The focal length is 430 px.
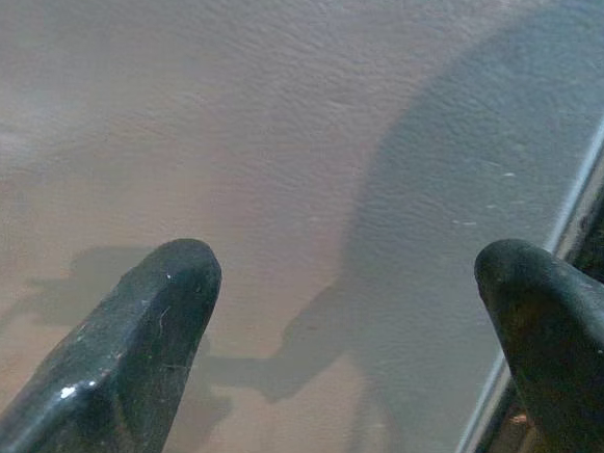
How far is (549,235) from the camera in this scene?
5.47 inches

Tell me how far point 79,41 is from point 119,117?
1.03 inches

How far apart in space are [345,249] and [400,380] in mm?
66

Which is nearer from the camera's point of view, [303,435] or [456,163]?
[456,163]

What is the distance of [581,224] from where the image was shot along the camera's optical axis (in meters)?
0.139

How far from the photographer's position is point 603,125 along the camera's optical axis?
0.122 meters

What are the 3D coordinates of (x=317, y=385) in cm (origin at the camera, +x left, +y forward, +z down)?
(-0.7, 19.1, 7.2)

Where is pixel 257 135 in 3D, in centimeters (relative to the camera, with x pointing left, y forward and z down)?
(1.5, 14.3, -3.1)

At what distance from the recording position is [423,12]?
116 mm

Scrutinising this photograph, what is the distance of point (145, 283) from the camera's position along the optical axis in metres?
0.075

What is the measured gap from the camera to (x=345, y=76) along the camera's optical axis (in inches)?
5.03

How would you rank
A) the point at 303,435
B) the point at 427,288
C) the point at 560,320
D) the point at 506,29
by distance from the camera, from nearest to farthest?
the point at 560,320 → the point at 506,29 → the point at 427,288 → the point at 303,435

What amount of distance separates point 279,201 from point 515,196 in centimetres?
7.9

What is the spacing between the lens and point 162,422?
0.241 feet

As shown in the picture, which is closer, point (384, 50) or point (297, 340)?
point (384, 50)

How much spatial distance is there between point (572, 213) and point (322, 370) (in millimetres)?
116

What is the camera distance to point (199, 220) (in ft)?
0.534

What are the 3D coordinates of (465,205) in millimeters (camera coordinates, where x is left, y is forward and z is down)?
(-54, 138, -7)

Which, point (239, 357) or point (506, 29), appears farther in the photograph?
point (239, 357)

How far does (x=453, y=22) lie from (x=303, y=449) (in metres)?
0.198

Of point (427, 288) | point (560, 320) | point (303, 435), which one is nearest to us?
point (560, 320)

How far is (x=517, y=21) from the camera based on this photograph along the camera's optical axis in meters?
0.113

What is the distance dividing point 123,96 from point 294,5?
0.218 feet
